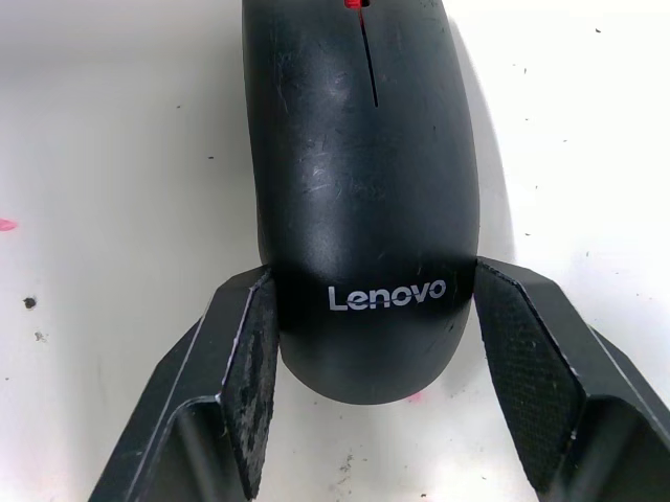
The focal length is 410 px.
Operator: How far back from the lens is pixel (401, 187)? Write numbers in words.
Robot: nine centimetres
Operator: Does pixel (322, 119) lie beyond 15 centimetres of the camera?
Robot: no
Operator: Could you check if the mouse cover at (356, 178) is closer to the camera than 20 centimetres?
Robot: yes
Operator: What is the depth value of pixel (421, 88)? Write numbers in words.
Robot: nine centimetres
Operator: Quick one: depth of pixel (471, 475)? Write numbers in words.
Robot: twelve centimetres
